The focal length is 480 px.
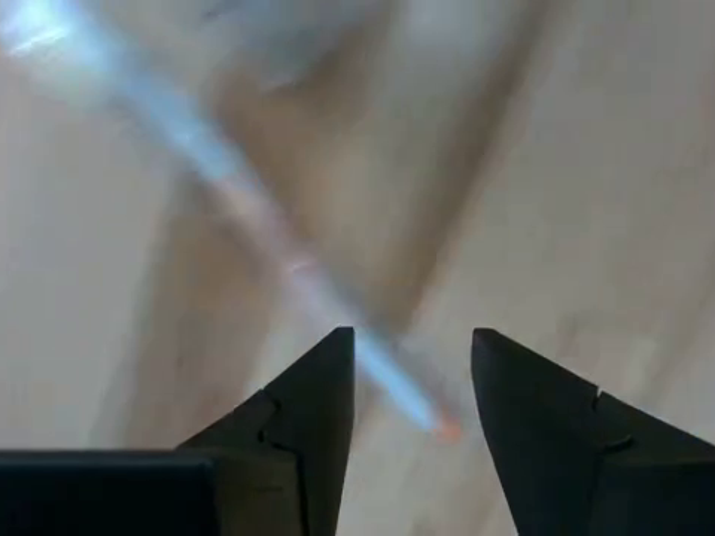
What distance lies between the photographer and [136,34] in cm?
14.3

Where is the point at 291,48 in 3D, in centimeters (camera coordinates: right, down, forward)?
(-2.0, -6.7, 14.7)

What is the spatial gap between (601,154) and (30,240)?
0.615ft

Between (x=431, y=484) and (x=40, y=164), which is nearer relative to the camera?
(x=40, y=164)

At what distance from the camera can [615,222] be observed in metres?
0.164

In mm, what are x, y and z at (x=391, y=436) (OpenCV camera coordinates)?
(12, 62, 177)

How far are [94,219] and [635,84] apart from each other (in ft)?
0.590

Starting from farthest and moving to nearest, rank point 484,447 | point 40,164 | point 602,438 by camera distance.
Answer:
point 484,447, point 40,164, point 602,438

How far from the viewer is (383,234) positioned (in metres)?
0.161

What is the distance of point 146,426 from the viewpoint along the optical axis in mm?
170

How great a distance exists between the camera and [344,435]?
0.097 meters

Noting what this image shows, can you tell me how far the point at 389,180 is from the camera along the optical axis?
0.157 meters

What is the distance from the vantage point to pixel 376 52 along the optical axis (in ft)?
0.486

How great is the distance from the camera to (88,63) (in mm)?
144

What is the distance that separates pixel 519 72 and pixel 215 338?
132 mm

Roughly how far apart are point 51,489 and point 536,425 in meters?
0.062

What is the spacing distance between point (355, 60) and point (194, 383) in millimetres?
119

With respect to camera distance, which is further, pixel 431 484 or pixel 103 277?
pixel 431 484

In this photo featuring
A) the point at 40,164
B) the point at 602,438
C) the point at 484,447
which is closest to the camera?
the point at 602,438

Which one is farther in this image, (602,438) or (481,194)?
(481,194)

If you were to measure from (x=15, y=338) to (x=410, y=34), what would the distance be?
161 mm

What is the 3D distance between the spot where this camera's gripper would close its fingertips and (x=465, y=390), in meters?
0.075

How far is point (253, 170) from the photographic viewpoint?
0.504 ft

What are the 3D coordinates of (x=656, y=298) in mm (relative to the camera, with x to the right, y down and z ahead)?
(109, 11, 171)

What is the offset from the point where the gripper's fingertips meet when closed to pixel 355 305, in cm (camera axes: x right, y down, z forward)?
(-1.3, -0.7, 5.6)

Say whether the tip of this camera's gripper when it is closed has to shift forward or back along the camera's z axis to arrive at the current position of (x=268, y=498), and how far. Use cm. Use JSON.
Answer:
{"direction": "back", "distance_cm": 6.2}

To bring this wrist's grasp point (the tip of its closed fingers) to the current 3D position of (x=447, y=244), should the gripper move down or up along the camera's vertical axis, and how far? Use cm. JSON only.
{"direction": "up", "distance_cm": 2.8}
